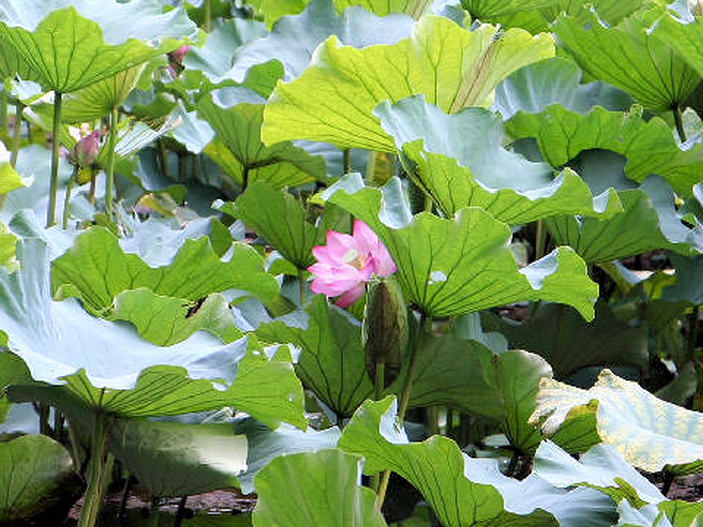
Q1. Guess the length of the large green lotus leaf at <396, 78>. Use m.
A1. 0.53 meters

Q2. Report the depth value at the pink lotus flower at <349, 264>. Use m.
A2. 3.22 meters

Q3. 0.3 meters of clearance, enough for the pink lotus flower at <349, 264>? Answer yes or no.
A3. yes

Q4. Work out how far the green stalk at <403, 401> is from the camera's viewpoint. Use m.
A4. 3.11 meters

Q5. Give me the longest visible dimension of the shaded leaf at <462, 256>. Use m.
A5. 0.48 meters

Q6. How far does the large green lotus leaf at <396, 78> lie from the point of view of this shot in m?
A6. 3.26 meters

